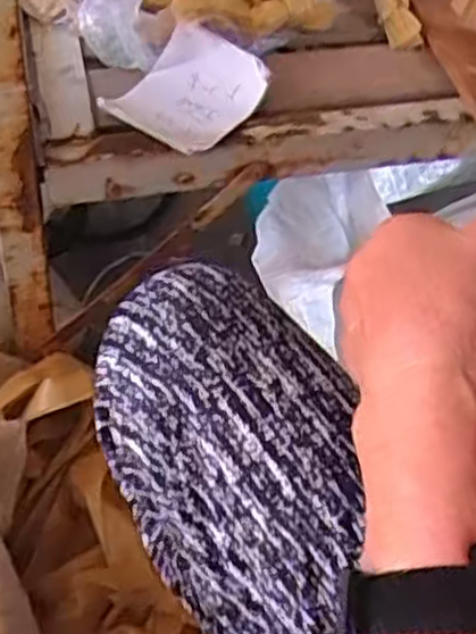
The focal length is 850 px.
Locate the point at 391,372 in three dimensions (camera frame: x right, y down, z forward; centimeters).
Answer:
(5.5, 2.0, 31.7)

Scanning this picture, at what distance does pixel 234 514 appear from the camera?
39.2 cm

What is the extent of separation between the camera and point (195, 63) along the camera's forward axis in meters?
0.553

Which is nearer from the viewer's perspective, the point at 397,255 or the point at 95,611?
the point at 397,255

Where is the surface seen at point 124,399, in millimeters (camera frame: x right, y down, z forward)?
(-56, 40, 422)

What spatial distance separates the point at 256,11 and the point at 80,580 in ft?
1.389

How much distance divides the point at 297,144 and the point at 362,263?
8.26 inches

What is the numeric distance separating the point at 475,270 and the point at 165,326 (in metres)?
0.154

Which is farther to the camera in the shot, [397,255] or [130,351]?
[130,351]

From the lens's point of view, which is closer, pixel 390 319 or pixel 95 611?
pixel 390 319

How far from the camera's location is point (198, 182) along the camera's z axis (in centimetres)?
55.4

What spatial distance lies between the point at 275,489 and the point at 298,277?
0.774 ft

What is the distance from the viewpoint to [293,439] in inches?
15.36

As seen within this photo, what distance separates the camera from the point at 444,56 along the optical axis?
0.586 m

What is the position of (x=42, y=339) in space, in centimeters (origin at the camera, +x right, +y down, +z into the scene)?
(-14.7, 1.7, 64.0)

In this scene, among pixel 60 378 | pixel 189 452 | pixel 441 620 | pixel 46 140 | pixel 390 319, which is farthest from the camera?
pixel 60 378

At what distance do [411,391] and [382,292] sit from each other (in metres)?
0.052

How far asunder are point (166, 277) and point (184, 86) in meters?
0.179

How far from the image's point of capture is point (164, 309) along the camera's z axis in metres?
0.416

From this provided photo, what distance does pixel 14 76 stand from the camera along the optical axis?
454 mm

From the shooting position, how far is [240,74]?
55.1 centimetres

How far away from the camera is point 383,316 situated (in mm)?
337

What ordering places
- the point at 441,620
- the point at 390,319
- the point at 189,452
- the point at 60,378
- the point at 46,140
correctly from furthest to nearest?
1. the point at 60,378
2. the point at 46,140
3. the point at 189,452
4. the point at 390,319
5. the point at 441,620
